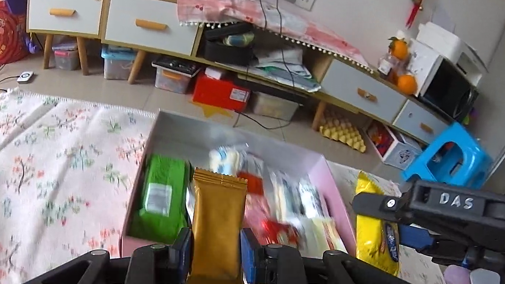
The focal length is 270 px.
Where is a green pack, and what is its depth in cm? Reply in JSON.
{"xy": [163, 201], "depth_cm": 22.8}
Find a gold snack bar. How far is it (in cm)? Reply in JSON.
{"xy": [216, 223], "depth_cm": 14.9}
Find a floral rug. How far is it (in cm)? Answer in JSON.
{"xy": [35, 161], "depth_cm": 26.7}
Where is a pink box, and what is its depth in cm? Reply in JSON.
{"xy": [334, 186], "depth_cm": 33.6}
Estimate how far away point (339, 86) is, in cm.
102.3
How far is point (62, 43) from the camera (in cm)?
95.1
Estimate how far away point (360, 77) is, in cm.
97.9
